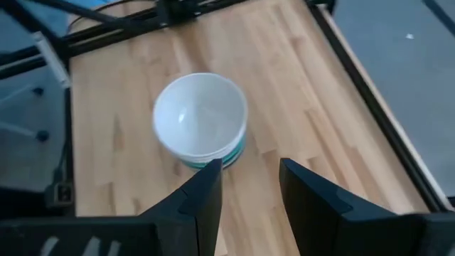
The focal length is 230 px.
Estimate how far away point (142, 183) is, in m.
0.546
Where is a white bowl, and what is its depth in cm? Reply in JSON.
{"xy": [201, 109], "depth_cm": 44.5}
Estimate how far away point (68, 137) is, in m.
0.612
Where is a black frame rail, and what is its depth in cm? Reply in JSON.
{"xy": [171, 13], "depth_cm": 67.1}
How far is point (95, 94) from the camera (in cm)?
65.4
